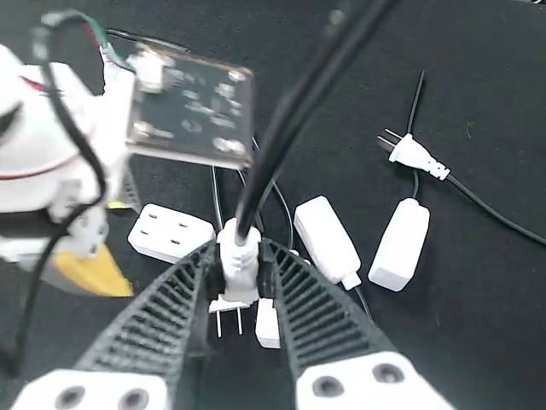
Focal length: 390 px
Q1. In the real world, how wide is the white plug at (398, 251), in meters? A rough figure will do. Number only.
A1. 0.02

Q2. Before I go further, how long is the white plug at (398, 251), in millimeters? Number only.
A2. 55

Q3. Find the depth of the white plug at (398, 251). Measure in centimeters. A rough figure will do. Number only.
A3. 22

